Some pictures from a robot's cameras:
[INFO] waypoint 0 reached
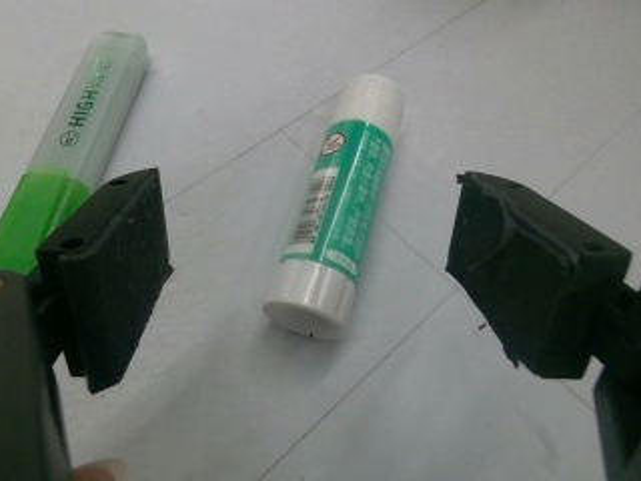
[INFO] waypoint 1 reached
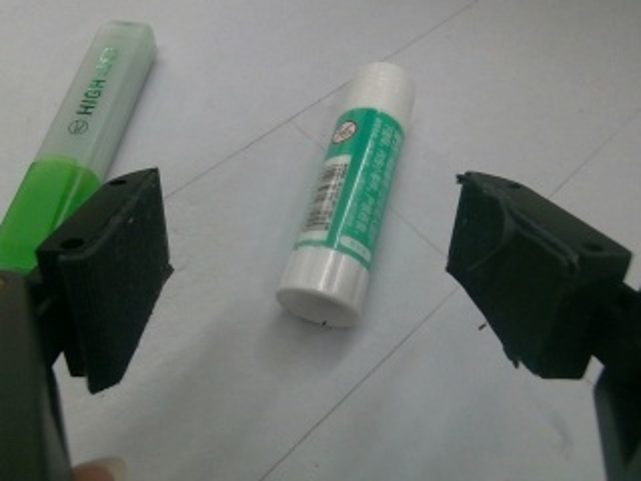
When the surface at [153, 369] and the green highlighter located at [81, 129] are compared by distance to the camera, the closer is the surface at [153, 369].
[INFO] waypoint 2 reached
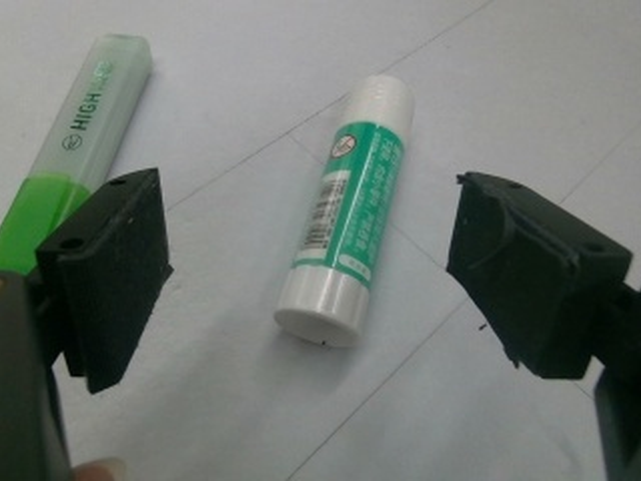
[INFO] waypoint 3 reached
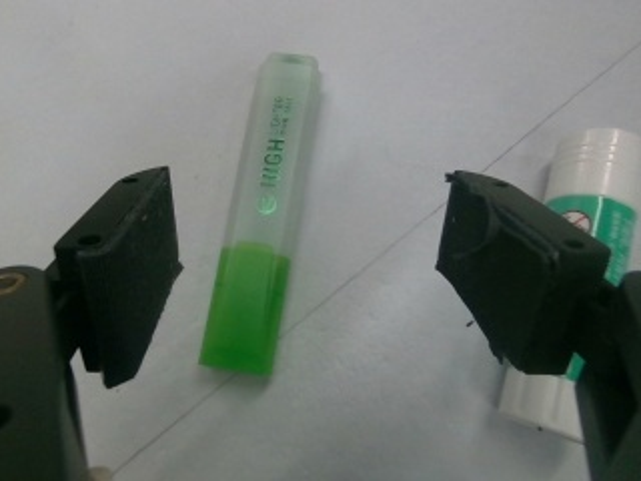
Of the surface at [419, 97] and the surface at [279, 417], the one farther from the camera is the surface at [419, 97].
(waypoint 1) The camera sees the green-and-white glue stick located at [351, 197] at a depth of 13 centimetres.
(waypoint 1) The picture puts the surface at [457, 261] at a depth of 11 centimetres.
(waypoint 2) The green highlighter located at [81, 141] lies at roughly 15 centimetres from the camera.
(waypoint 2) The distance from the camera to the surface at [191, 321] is 13 centimetres.
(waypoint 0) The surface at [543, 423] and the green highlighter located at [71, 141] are 18 centimetres apart.
